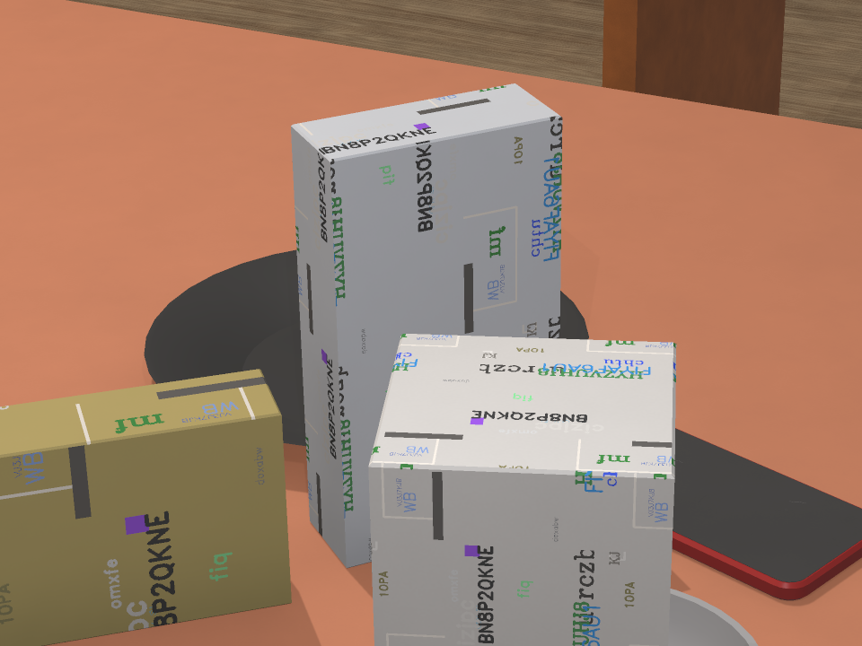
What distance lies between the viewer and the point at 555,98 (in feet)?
4.406

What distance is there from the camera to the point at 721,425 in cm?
99.1

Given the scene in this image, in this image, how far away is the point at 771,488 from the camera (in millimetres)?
928

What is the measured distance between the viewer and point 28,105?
1.346 metres

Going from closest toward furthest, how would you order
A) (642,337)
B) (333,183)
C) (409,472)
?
(409,472) < (333,183) < (642,337)

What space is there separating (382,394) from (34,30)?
0.681 meters

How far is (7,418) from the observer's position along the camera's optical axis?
0.834 meters

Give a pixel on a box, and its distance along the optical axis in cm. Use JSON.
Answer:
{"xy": [413, 261], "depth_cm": 84.7}

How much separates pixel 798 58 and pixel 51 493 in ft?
8.703

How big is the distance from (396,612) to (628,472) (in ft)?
0.232

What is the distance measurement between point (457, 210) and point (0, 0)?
2.485 ft

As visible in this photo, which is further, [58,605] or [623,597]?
[58,605]

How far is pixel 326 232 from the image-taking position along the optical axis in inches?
32.81

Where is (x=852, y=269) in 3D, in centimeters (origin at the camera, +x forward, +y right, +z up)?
(112.9, 21.2, 2.7)

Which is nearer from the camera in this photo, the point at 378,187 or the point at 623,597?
the point at 623,597

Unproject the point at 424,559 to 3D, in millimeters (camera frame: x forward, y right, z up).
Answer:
(552, -2, -58)

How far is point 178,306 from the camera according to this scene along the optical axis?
1.061 meters

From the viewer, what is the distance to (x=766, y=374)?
103.3cm
